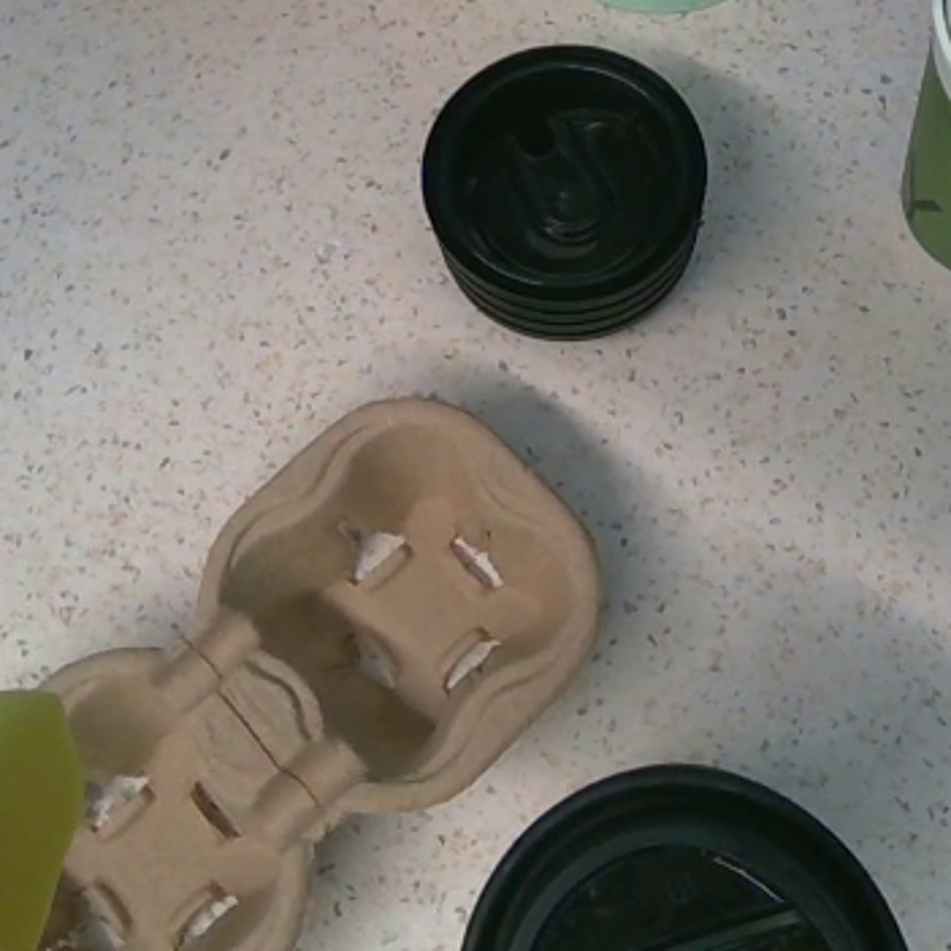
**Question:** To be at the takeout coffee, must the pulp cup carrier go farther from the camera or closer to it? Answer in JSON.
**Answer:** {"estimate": "closer"}

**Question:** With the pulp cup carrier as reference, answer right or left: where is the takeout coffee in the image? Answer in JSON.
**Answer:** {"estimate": "right"}

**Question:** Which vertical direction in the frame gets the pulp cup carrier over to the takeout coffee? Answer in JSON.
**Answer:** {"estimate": "down"}

